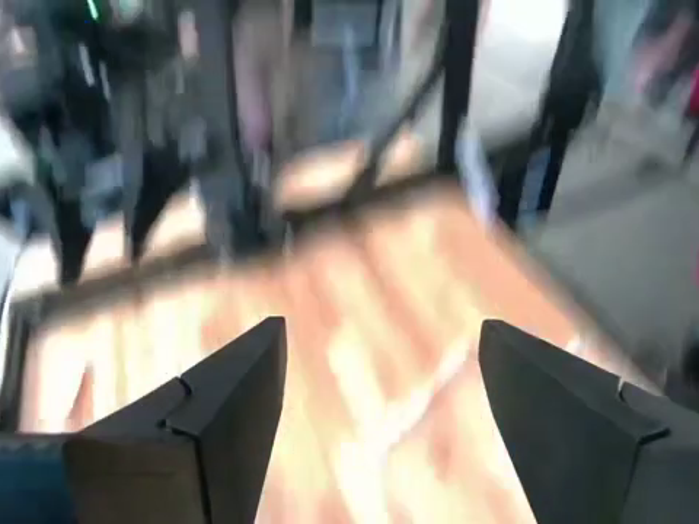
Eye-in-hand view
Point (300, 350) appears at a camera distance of 25.3 inches.
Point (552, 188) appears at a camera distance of 35.8 inches.
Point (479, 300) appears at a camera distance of 26.6 inches.
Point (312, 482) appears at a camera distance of 20.5 inches.
